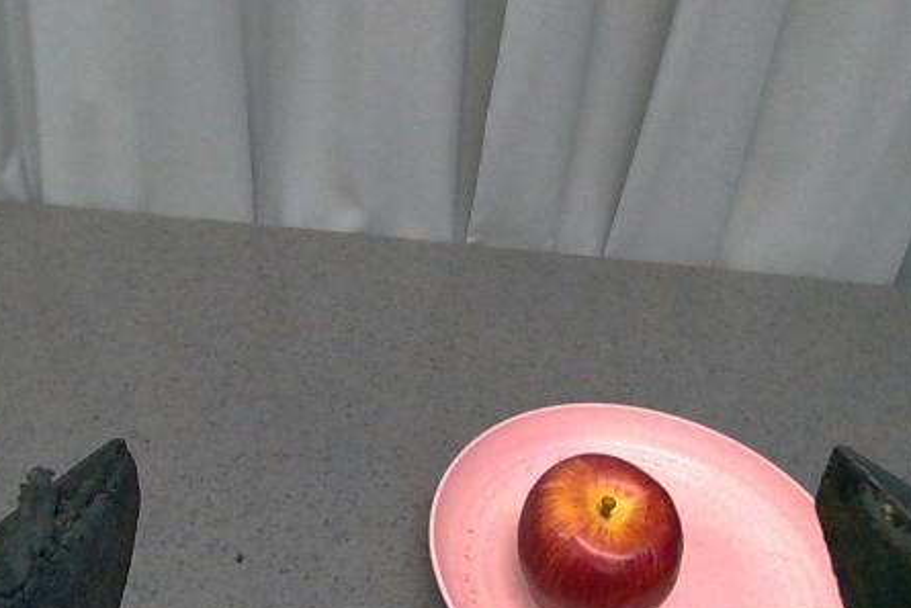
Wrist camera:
- Check the distance from my fingertips to the apple at 598,539.
- Approx. 29.8 centimeters
